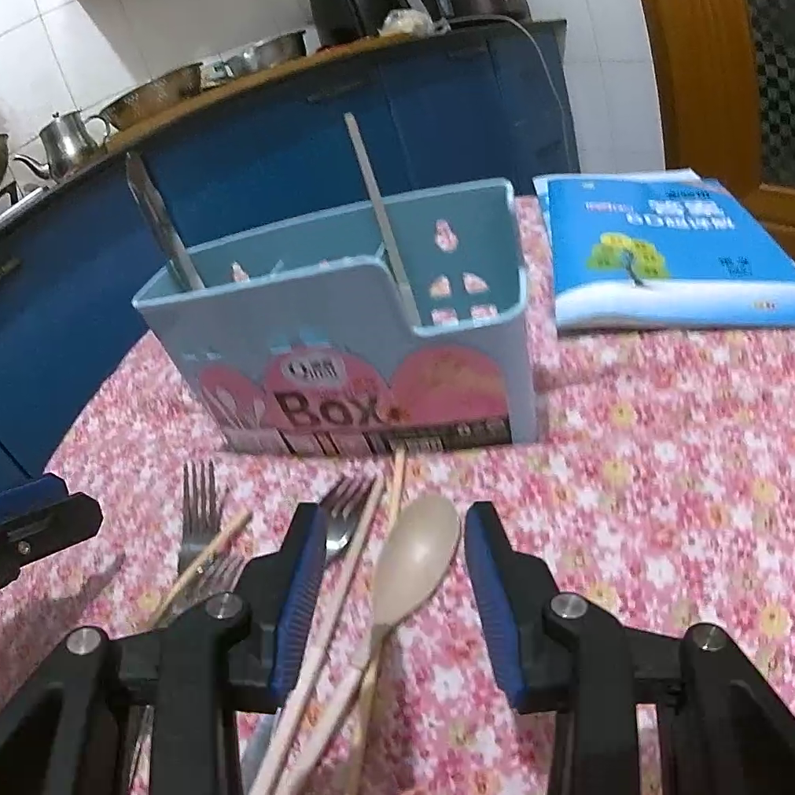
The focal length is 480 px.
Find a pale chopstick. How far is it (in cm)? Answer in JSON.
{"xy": [288, 726], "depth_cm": 14.7}
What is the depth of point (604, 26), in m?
0.978
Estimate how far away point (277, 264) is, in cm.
25.4
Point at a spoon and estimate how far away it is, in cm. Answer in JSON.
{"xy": [414, 559], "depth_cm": 18.5}
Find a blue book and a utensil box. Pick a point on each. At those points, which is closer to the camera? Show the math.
Blue book: at (646, 250), depth ≈ 30.7 cm
Utensil box: at (301, 349), depth ≈ 20.8 cm
Compare the depths: 20.8 < 30.7
Answer: utensil box
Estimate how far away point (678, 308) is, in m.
0.250
